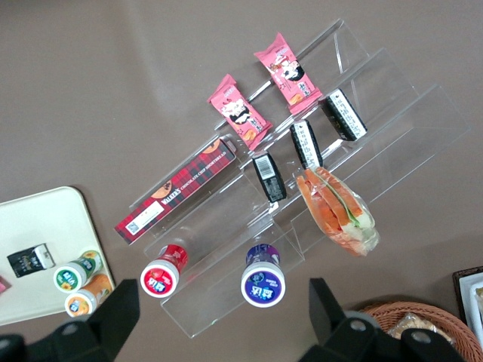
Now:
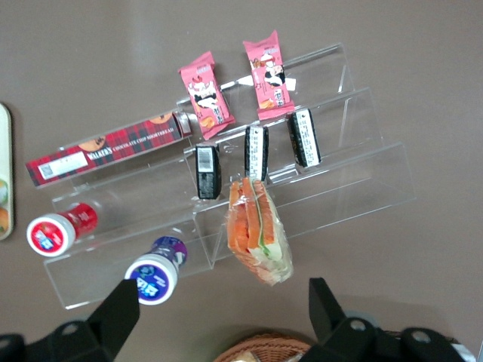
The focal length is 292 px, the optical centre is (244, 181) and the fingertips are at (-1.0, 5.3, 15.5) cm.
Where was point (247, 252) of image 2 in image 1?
[339, 230]
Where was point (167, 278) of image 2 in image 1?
[277, 278]
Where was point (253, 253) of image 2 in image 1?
[345, 230]
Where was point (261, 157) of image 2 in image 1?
[313, 146]
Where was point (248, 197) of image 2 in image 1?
[318, 185]
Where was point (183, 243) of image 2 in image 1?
[272, 246]
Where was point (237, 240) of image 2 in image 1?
[328, 223]
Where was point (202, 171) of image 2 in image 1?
[266, 178]
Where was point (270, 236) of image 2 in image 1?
[357, 208]
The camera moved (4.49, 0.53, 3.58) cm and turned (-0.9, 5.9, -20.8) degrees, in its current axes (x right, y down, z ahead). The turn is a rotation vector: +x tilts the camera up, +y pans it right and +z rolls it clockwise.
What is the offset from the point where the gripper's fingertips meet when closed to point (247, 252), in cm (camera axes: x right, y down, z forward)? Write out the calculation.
In image 1: (339, 230)
Lens distortion: small
Without the rotation = (339, 230) rotated by (0.9, -5.9, 20.8) degrees = (285, 249)
Parallax in x = 285 − 247 = 38 px
Pixels from centre = 285 − 244 = 41 px
Depth = (focal length × move right − pixels from centre × move ahead) ÷ parallax = (292 × 4.49 − 41 × 3.58) ÷ 38 = (1311.08 − 146.78) ÷ 38 = 1164.3 ÷ 38 = 30.6 cm
Right of the camera = (x − centre x) × depth ÷ focal length = (247 − 244) × 30.6 ÷ 292 = 0.3 cm
Down from the camera = (y − centre y) × depth ÷ focal length = (252 − 181) × 30.6 ÷ 292 = 7.4 cm
From the fingertips = (right, down, depth) − fingertips = (0.3, 7.4, 30.6) − (-1.0, 5.3, 15.5) = (1.3, 2.1, 15.1) cm
Would the fingertips close on that exact spot? no
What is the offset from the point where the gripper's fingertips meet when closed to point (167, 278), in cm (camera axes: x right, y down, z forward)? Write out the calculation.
In image 1: (277, 278)
Lens distortion: small
Without the rotation = (277, 278) rotated by (0.9, -5.9, 20.8) degrees = (212, 273)
Parallax in x = 212 − 167 = 45 px
Pixels from centre = 212 − 244 = -32 px
Depth = (focal length × move right − pixels from centre × move ahead) ÷ parallax = (292 × 4.49 − (-32) × 3.58) ÷ 45 = (1311.08 − (-114.56)) ÷ 45 = 1425.64 ÷ 45 = 31.7 cm
Right of the camera ≈ -8.5 cm
Down from the camera ≈ 10.6 cm
From the fingertips = (right, down, depth) − fingertips = (-8.5, 10.6, 31.7) − (-1.0, 5.3, 15.5) = (-7.5, 5.3, 16.2) cm
Would the fingertips close on that exact spot? no
